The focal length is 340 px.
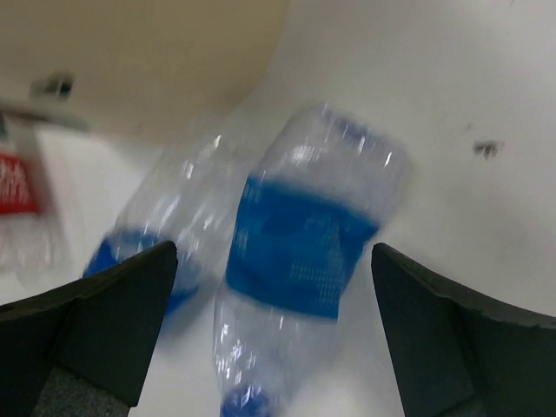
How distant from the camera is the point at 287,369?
22.7 centimetres

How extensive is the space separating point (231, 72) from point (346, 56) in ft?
0.236

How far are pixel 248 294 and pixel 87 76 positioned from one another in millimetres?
124

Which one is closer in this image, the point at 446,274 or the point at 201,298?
the point at 446,274

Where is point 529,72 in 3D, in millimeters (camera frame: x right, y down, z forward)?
(135, -74, 187)

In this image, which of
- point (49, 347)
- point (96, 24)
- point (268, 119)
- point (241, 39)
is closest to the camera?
point (49, 347)

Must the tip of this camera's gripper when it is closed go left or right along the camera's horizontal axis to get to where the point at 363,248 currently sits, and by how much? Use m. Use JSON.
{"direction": "right", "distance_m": 0.054}

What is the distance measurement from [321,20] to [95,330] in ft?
0.681

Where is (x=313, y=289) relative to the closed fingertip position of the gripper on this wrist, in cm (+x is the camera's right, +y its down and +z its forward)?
(1.9, 2.2, 2.0)

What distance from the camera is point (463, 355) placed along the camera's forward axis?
7.1cm

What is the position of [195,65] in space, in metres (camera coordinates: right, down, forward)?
(-0.049, -0.076, 0.183)

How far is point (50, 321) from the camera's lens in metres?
0.071

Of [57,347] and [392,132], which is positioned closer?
[57,347]

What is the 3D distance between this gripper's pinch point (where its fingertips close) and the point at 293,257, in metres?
0.021

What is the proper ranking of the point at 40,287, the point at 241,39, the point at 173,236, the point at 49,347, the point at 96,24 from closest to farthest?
1. the point at 49,347
2. the point at 96,24
3. the point at 241,39
4. the point at 173,236
5. the point at 40,287

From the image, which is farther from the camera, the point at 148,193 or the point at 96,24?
the point at 148,193

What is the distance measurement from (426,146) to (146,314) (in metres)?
0.172

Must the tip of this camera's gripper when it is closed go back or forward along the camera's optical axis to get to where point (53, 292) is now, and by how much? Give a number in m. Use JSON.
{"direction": "back", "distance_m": 0.060}

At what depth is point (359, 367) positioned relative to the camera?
215 millimetres

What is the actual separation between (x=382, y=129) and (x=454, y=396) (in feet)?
0.524

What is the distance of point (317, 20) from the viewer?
0.214m

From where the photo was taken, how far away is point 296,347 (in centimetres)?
22.5

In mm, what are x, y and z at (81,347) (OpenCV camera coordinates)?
(-49, 34, 81)

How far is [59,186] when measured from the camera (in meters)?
0.268

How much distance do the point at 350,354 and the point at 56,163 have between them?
0.263 metres

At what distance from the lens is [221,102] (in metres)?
0.230

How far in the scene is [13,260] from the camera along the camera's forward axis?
0.929 feet
